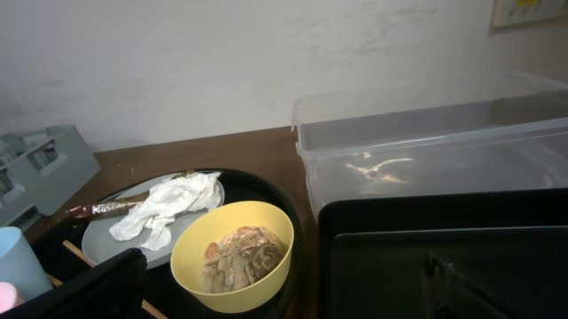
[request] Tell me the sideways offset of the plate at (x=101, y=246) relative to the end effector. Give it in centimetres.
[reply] Left by 22.5 cm
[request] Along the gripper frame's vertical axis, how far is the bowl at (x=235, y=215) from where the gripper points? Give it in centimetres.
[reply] Down by 12.6 cm
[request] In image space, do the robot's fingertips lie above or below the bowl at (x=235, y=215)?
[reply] Below
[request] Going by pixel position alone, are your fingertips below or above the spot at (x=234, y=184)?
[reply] Below
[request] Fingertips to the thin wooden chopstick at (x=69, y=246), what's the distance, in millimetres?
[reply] Approx. 403 mm
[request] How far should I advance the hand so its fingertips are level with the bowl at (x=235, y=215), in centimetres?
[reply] Approx. 20.2 cm
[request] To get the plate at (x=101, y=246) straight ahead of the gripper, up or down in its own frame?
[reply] Down
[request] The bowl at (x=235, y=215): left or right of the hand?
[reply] Left
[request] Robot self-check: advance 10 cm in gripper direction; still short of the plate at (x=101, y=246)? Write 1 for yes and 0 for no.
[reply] 1
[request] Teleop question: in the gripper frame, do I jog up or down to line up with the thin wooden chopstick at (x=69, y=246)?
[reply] Down
